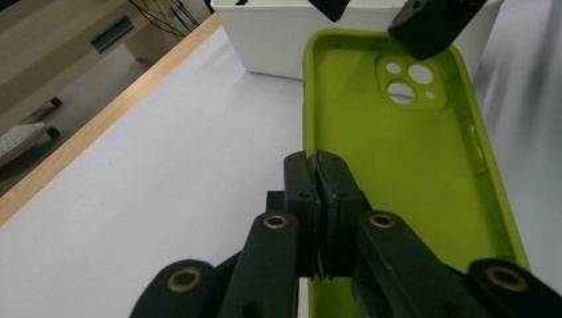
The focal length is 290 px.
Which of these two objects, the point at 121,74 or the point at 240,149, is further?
the point at 121,74

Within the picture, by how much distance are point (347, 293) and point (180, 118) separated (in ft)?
1.07

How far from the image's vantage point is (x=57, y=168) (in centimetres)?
40.1

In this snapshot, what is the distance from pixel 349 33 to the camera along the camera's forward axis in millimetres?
126

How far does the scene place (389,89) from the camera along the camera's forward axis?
0.430 ft

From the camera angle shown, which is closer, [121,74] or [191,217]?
[191,217]

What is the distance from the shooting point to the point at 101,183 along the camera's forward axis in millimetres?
327

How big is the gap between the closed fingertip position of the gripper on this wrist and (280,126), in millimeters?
199

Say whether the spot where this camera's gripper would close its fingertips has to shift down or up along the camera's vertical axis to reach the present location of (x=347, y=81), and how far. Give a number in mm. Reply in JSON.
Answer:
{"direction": "up", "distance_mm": 41}

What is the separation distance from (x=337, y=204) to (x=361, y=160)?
0.122ft

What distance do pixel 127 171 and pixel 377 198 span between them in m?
0.31

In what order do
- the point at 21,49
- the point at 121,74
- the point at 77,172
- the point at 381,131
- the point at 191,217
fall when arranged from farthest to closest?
the point at 121,74
the point at 21,49
the point at 77,172
the point at 191,217
the point at 381,131

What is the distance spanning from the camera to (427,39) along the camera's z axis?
0.298ft

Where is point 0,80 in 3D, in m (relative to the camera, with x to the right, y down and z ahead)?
(-1.042, -0.293, 1.063)

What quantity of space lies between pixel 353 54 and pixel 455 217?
8.1 centimetres

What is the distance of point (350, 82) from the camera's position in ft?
0.41

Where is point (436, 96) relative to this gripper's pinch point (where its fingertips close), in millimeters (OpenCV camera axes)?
(59, -35, 13)

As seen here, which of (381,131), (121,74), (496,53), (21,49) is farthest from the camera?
(121,74)

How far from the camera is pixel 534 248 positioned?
17.8 cm

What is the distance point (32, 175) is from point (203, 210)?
31.7 cm

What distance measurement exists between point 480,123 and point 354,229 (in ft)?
0.24

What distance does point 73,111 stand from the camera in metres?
1.73

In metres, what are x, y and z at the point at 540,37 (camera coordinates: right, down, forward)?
(0.256, -0.120, 0.284)

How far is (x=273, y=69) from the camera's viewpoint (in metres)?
0.35

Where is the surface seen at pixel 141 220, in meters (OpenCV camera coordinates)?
(-0.136, 0.060, 0.279)

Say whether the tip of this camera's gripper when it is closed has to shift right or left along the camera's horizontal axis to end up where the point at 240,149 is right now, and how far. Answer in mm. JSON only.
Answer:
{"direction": "left", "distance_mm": 52}
